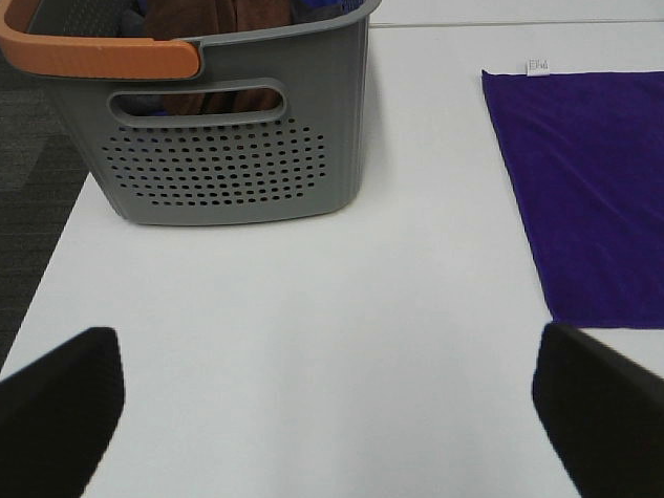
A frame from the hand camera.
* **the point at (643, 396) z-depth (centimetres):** 8.8
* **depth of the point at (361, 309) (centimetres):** 40.5
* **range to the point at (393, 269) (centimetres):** 42.7
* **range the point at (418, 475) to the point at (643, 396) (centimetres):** 27.1
